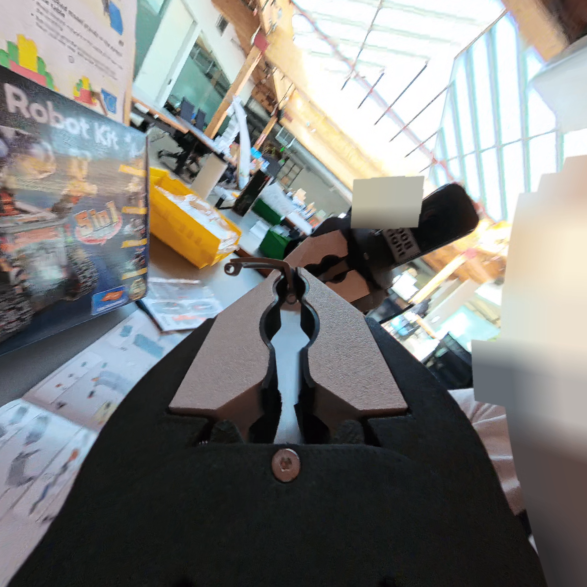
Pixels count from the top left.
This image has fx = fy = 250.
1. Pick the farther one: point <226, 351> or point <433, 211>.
Point <433, 211>
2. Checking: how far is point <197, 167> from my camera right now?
4.81 m
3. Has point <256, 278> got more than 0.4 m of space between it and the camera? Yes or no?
Yes
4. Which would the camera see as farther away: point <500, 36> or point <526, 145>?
Point <526, 145>
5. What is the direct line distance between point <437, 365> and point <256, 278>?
1.78 m
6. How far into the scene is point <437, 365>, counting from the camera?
1.94 m
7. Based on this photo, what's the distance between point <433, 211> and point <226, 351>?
0.21 m
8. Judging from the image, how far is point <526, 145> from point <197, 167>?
6.41 m
